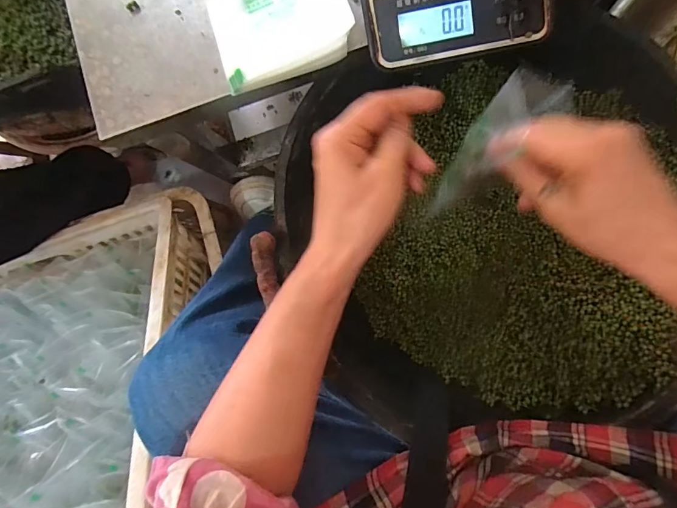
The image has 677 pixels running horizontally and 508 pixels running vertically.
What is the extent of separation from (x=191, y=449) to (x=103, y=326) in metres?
0.308

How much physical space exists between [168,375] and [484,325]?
0.346 meters

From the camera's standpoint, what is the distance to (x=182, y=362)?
346mm

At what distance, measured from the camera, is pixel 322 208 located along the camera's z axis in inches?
10.97

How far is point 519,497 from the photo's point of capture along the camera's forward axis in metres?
0.335

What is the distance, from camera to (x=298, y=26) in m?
0.349

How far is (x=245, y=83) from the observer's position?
358 millimetres

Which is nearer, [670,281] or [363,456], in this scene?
[670,281]

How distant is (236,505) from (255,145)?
0.465 metres

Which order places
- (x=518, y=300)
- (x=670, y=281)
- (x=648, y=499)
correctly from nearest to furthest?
(x=670, y=281) < (x=648, y=499) < (x=518, y=300)

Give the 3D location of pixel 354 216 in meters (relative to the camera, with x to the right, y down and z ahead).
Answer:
(0.011, -0.025, 0.263)

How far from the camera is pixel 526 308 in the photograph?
0.471 meters

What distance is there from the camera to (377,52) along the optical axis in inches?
13.46

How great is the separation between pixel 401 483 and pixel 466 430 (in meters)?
0.077

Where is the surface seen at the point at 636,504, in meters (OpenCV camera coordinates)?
(0.231, 0.193, 0.319)

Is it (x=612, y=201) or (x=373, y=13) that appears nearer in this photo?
(x=612, y=201)

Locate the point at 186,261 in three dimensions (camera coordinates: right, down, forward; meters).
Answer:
(-0.204, 0.008, 0.593)

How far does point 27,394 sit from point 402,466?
0.440 meters

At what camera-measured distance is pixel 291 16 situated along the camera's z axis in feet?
1.156

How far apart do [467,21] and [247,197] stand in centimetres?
42.2

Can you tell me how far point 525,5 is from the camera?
0.318 meters

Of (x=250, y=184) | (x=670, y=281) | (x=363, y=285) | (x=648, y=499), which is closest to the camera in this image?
(x=670, y=281)

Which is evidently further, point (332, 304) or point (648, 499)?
point (648, 499)
